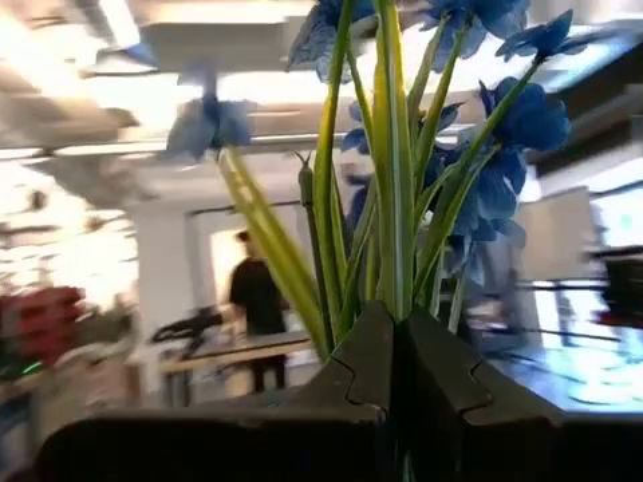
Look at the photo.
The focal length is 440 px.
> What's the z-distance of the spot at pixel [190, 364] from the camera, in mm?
It's 2813 millimetres away.
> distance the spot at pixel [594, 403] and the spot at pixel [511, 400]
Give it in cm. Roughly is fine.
About 372 centimetres, straight-line.
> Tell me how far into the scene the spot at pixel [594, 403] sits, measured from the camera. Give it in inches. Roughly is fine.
I'd estimate 117 inches.
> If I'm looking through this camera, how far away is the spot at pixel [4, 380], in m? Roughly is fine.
Roughly 2.97 metres.
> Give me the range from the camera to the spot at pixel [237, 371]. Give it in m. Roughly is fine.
Maybe 3.22 metres.
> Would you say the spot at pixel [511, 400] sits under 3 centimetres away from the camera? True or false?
False.
